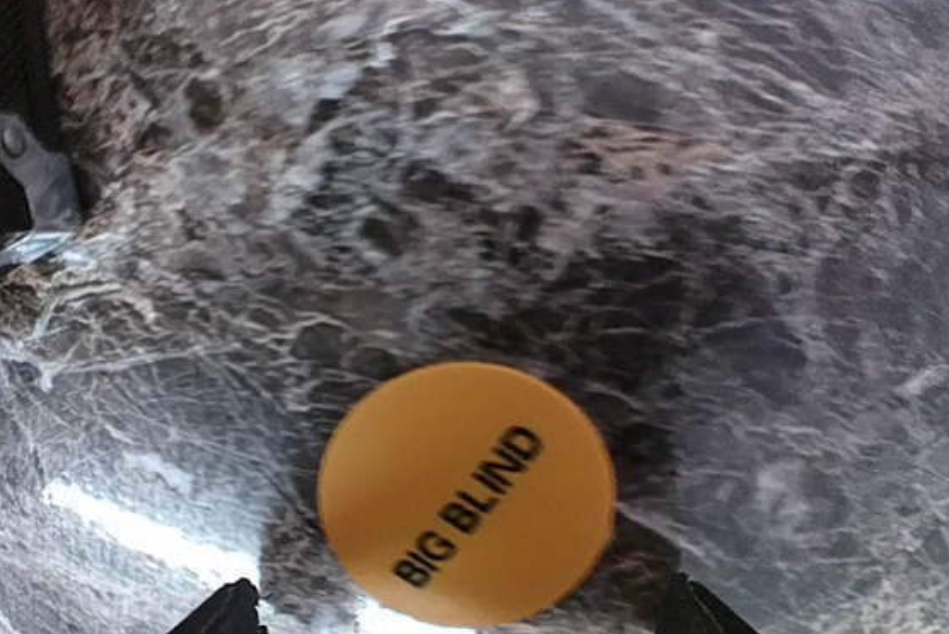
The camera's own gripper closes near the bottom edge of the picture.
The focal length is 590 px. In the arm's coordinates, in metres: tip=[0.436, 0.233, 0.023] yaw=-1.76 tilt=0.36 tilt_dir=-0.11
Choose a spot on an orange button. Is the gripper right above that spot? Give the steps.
Orange button: pixel (468, 479)
Spot straight below the gripper: (460, 617)
Offset right in the image ≈ 0.002 m
Offset up in the image ≈ 0.027 m
Image right, in the arm's axes = (cos(yaw), sin(yaw)) = (cos(-1.76), sin(-1.76)) = (-0.188, -0.982)
Image up, in the arm's axes = (-sin(yaw), cos(yaw)) = (0.982, -0.188)
Move = offset right · image right + offset up · image up = 0.002 · (-0.188, -0.982) + 0.027 · (0.982, -0.188) = (0.026, -0.007) m
Goal = tip + move = (0.436, 0.233) + (0.026, -0.007) = (0.462, 0.226) m
Length of the move = √(0.026² + (-0.007)²) = 0.027 m
Lined up (within 0.02 m)? 0.027 ≥ 0.02, so no
